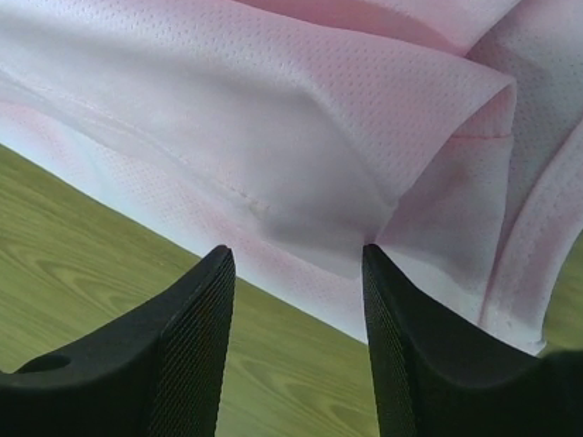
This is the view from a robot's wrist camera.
Of the two, the spot at (467, 353) and the spot at (315, 42), which is closest to the camera? Answer in a sentence.
I'd say the spot at (467, 353).
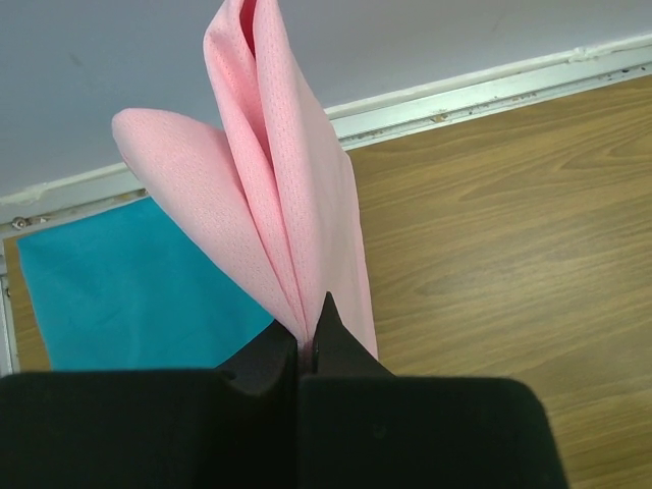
Of the two, the spot at (61, 184) and the spot at (313, 343), which is closest to the camera? Answer in a sentence.
I'd say the spot at (313, 343).
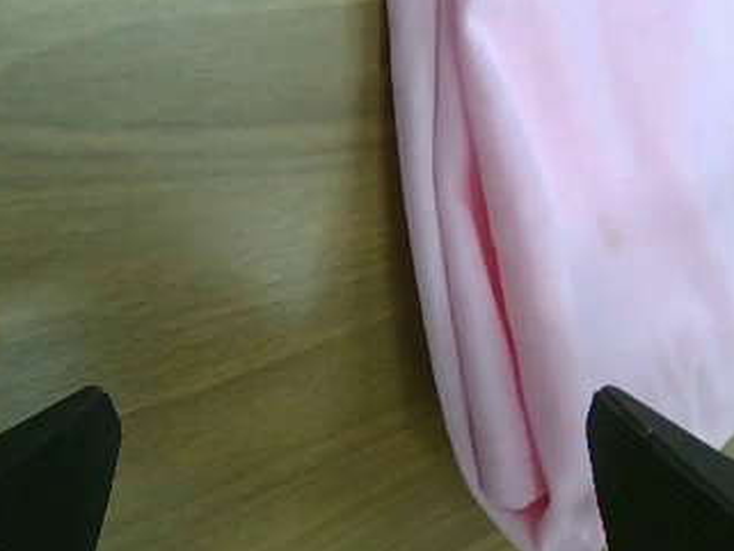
Of the two, the spot at (600, 190) and the spot at (94, 389), which is closest to the camera? Answer in a sentence.
I'd say the spot at (94, 389).
